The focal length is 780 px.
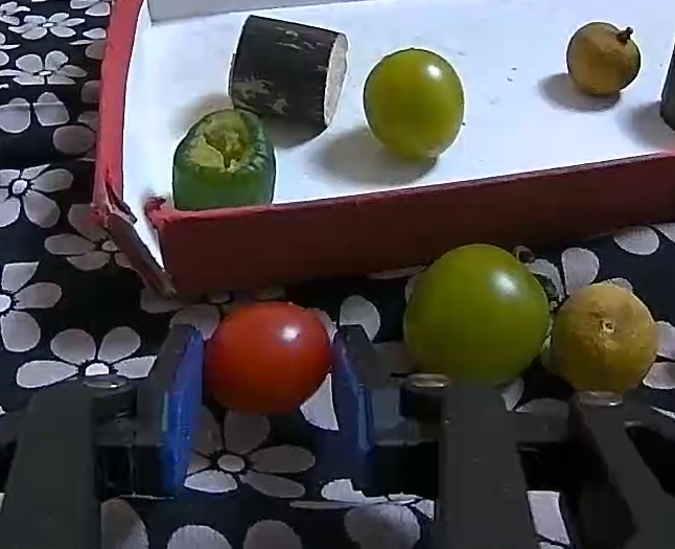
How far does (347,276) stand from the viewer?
208mm

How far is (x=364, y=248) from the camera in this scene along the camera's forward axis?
20.0 centimetres

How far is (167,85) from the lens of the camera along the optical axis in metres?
0.290

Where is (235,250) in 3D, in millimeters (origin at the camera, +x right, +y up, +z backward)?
(-25, 6, -190)

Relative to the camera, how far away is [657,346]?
0.636 feet

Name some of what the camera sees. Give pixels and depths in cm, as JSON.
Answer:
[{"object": "red tomato", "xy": [269, 357], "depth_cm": 14.6}, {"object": "red tray", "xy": [535, 198], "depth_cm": 20.0}, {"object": "green tomato", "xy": [414, 103], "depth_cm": 23.8}, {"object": "brown fruit", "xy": [602, 59], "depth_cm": 27.6}, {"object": "yellow fruit", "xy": [603, 338], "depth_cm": 17.7}]

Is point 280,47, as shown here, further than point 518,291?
Yes

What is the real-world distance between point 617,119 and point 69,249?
7.83 inches

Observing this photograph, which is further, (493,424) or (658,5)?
(658,5)

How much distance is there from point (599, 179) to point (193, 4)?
0.211m

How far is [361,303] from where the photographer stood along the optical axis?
205mm

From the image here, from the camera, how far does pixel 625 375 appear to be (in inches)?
6.94

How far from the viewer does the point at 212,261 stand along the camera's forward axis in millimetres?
192

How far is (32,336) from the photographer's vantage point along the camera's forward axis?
195mm

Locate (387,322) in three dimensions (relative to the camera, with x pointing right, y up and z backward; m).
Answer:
(0.013, -0.012, -0.201)

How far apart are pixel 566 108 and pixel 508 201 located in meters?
0.104

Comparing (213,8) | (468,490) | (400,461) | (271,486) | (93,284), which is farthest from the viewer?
(213,8)

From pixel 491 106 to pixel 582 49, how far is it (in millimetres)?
43
